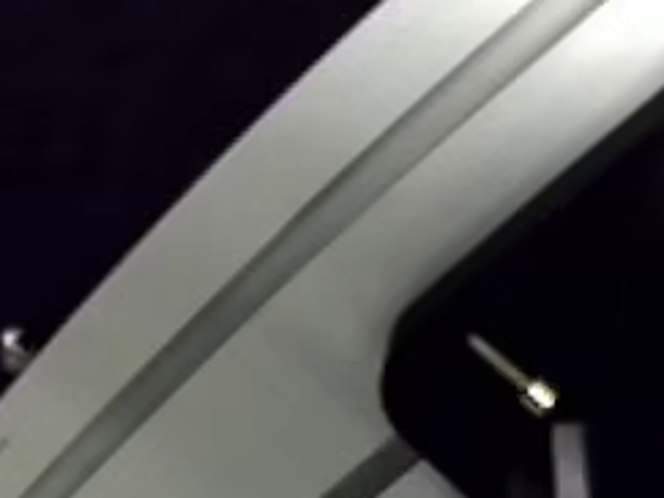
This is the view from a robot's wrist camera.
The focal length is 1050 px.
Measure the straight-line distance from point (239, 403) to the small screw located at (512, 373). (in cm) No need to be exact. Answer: 6 centimetres
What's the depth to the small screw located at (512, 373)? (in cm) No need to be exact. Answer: 21 centimetres
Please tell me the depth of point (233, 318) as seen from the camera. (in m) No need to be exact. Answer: 0.23 metres
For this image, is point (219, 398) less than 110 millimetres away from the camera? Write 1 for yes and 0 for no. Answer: 0
